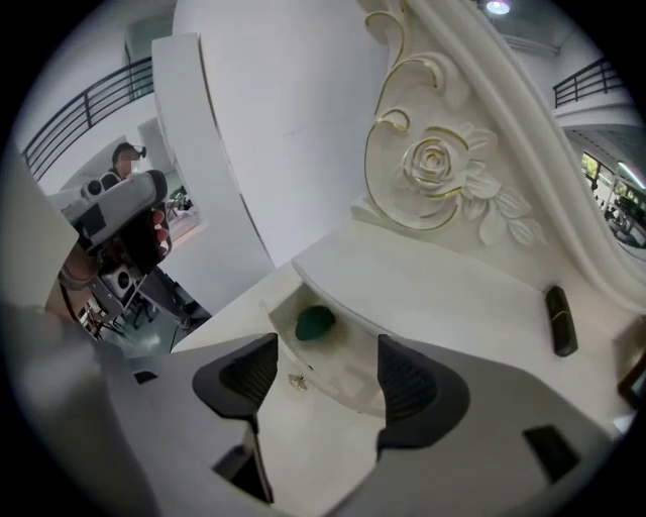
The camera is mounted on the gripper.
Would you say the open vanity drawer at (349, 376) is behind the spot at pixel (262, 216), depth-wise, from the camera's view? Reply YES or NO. NO
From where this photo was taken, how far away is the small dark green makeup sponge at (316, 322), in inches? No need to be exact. approx. 7in
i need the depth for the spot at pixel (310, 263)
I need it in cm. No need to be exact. approx. 19cm
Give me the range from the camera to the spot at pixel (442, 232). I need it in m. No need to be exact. approx. 0.16m
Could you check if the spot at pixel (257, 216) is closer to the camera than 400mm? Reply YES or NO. NO
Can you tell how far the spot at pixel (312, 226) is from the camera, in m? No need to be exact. approx. 0.48m
